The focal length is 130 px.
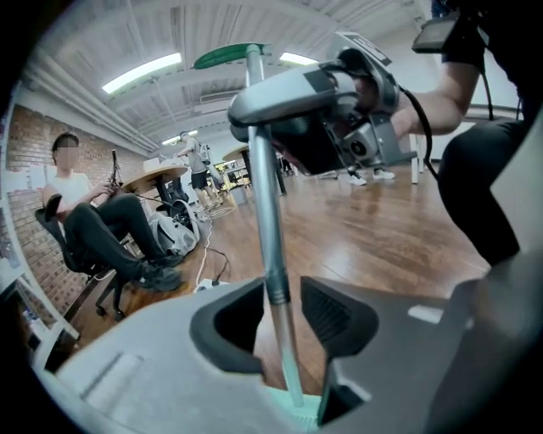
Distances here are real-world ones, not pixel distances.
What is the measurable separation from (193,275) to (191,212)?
560 mm

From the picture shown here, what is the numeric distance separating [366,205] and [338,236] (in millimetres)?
379

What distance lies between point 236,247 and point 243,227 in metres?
0.27

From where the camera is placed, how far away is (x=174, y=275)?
19.99 inches

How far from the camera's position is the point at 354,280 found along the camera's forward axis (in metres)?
0.34

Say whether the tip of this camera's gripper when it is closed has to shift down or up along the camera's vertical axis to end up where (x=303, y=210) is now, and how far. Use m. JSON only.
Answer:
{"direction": "up", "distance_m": 0.101}

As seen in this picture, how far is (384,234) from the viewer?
18.05 inches

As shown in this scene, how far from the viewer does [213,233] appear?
3.429 ft

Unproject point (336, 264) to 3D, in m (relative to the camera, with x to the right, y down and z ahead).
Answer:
(0.211, 0.171, 0.424)

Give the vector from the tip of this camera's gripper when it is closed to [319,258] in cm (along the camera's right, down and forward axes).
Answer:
(15.5, 11.1, 36.4)

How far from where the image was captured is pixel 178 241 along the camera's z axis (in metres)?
0.74

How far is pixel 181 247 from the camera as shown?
75.8 cm

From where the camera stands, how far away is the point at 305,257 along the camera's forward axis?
1.658ft

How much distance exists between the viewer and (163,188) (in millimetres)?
1038

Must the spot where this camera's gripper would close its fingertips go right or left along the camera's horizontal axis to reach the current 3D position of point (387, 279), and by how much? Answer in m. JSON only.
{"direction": "right", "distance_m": 0.320}

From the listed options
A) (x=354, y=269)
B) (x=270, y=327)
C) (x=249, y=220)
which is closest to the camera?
(x=270, y=327)

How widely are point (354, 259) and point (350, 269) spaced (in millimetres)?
51

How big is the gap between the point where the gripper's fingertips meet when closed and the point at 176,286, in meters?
0.69

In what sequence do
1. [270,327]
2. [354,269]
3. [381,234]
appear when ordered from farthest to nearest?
[381,234]
[354,269]
[270,327]

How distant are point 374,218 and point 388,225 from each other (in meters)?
0.11

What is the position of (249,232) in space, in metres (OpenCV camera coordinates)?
(-0.194, 0.110, 0.873)

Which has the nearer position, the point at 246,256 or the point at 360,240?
the point at 360,240

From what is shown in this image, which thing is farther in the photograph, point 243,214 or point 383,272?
point 243,214

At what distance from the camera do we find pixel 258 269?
0.52 metres

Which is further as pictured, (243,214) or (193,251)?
(243,214)

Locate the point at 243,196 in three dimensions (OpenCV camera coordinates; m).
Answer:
(-0.517, -0.318, 1.905)

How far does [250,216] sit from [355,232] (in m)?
0.92
